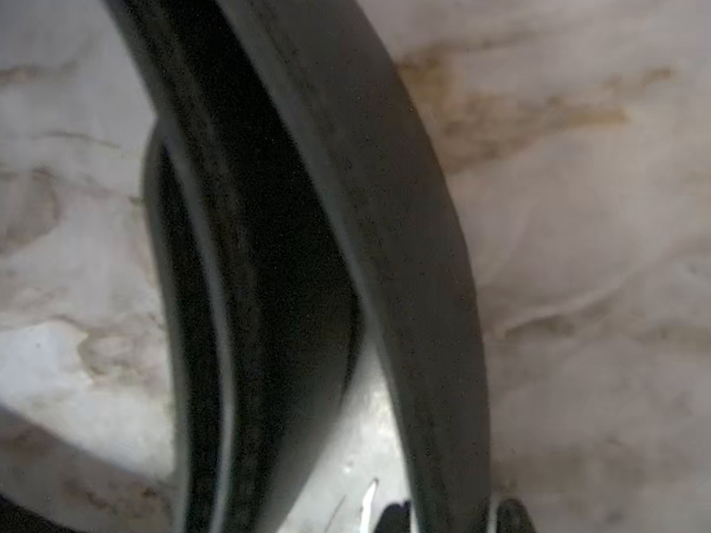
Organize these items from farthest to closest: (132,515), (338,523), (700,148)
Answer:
(132,515) → (338,523) → (700,148)

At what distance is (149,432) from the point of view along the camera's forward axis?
0.423 feet

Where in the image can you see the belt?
(279,82)

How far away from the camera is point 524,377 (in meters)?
0.089

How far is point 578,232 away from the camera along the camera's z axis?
0.079 metres

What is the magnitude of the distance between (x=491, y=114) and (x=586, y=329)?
0.036 meters

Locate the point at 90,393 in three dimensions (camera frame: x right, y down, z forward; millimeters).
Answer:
(-56, 25, 133)

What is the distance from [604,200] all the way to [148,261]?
0.088m

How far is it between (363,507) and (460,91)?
7.7 cm

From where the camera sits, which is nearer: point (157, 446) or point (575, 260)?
point (575, 260)

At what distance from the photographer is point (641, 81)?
69 mm

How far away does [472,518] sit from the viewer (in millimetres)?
76

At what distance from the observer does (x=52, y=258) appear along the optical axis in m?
0.127

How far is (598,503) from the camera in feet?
0.292

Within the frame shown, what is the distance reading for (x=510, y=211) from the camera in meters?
0.082

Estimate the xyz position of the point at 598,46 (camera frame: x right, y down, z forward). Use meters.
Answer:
(0.035, -0.030, 0.071)

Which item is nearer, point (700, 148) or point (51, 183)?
point (700, 148)

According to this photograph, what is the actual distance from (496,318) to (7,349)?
11.4 centimetres
